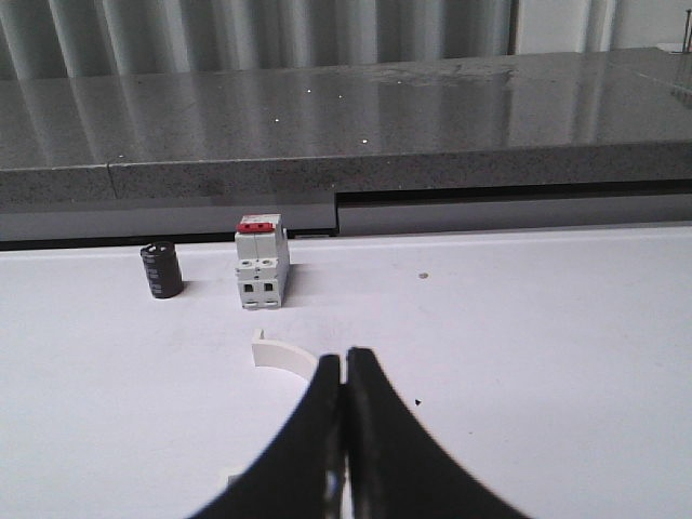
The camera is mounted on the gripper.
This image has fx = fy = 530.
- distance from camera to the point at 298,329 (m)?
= 0.445
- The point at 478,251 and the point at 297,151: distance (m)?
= 0.213
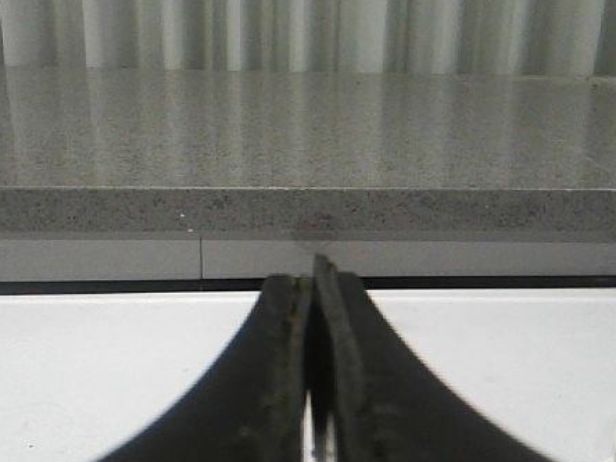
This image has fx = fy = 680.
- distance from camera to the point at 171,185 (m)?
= 0.571
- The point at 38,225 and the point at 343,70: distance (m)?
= 0.646
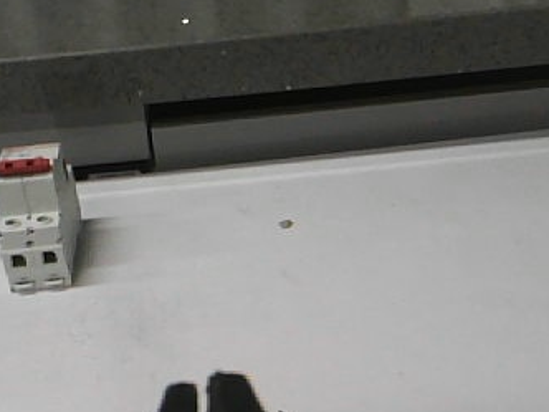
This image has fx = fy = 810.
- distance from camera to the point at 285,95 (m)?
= 0.588
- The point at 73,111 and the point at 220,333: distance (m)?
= 0.221
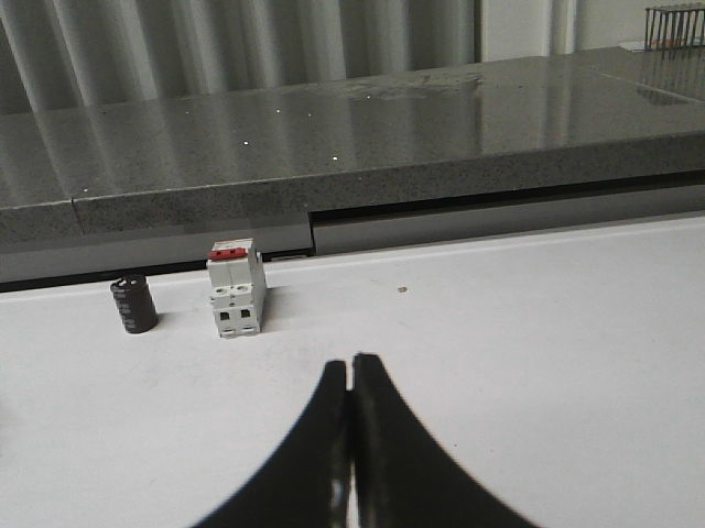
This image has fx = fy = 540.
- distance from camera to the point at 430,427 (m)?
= 0.353
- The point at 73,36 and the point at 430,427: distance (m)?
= 0.975
